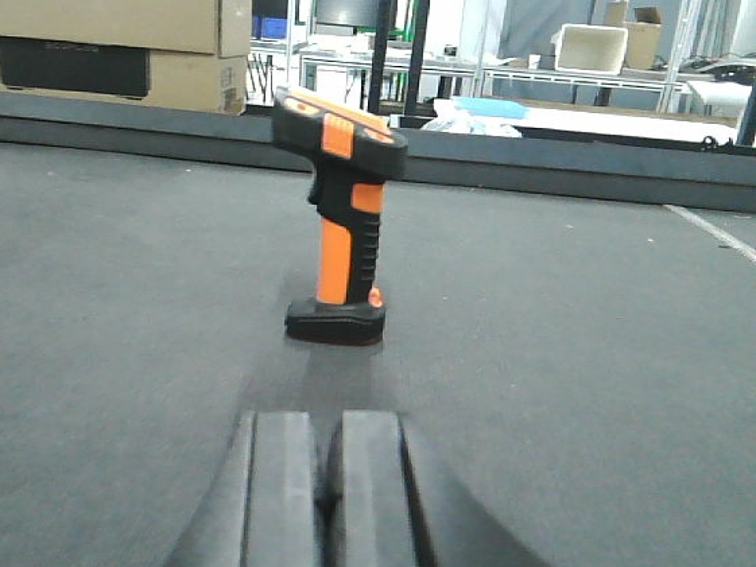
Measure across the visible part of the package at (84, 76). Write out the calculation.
True size ≈ 8.3 cm
Opposite edges: (83, 97), (87, 44)
Size in the image = √((87 − 83)² + (97 − 44)²) = 53 px
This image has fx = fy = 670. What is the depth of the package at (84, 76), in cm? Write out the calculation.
Distance from the camera = focal length × true size ÷ size in the image = 670 × 8.3 ÷ 53 = 104.9 cm
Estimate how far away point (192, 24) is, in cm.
104.5
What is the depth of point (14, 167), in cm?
95.6
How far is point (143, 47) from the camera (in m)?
1.06
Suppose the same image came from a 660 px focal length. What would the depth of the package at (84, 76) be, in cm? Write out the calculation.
Distance from the camera = focal length × true size ÷ size in the image = 660 × 8.3 ÷ 53 = 103.4 cm
